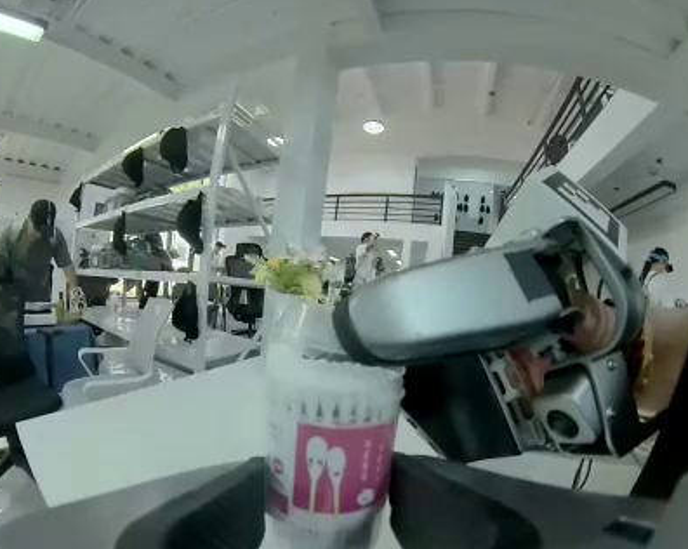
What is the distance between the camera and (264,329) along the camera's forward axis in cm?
147.6

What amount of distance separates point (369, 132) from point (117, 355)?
7780 millimetres

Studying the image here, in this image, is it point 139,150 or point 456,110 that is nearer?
point 139,150

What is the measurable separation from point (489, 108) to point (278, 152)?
6904mm

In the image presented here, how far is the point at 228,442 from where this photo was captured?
327mm

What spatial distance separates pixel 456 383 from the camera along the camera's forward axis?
0.138 m

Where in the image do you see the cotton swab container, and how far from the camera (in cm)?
(330, 466), 6.9 cm

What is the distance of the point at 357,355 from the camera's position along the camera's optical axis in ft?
0.248

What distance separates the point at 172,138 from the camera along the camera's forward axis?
115.1 cm

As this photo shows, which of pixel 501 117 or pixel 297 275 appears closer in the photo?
pixel 297 275

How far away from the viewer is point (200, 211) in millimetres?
1108

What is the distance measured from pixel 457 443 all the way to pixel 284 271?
509 mm

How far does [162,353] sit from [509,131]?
27.748ft

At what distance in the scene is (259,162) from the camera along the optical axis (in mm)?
1753

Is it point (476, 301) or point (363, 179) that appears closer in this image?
point (476, 301)

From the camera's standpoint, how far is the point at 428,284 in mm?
78

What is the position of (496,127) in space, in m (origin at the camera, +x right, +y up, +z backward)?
(3.979, 3.999, -6.301)

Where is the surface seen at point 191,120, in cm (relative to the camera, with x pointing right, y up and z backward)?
(-77.1, 85.0, -121.1)
